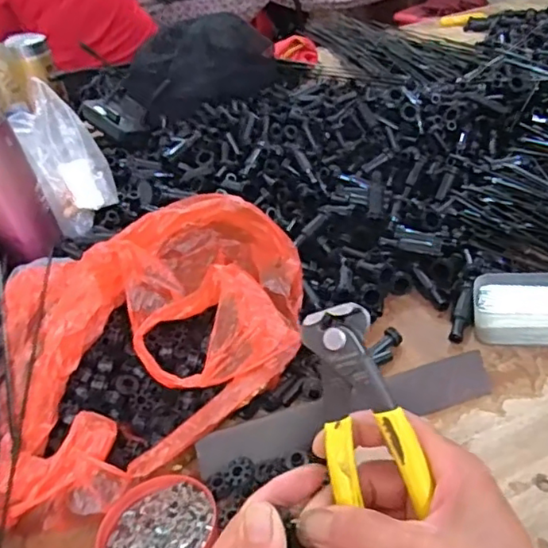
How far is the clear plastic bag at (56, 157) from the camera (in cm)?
67.4
